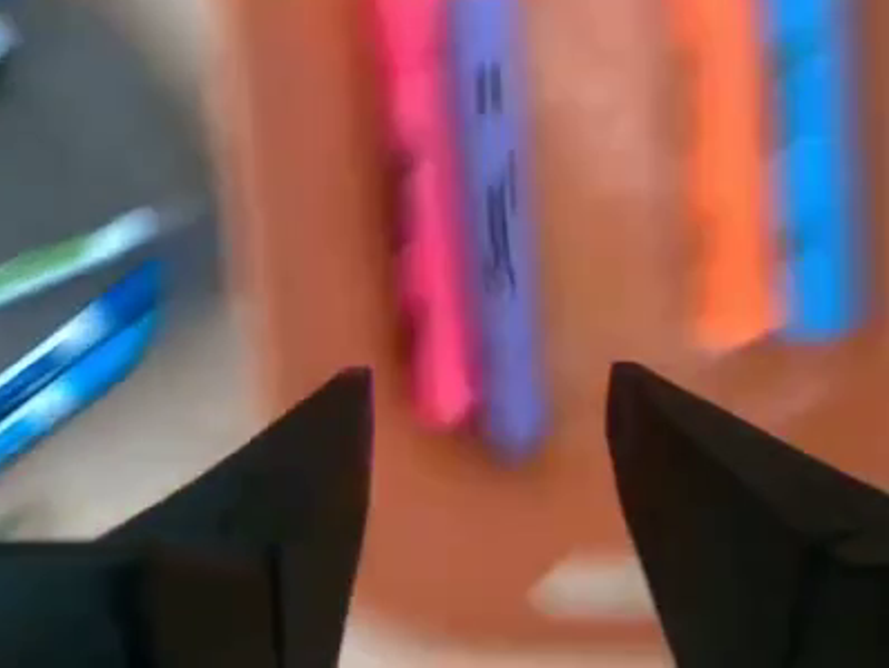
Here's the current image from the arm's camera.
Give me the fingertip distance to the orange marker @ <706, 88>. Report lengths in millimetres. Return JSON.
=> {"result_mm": 120}
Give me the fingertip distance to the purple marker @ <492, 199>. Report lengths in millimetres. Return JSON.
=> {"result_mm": 93}
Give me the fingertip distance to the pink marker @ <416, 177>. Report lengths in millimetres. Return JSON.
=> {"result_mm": 96}
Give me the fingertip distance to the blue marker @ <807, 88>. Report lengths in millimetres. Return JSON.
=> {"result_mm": 132}
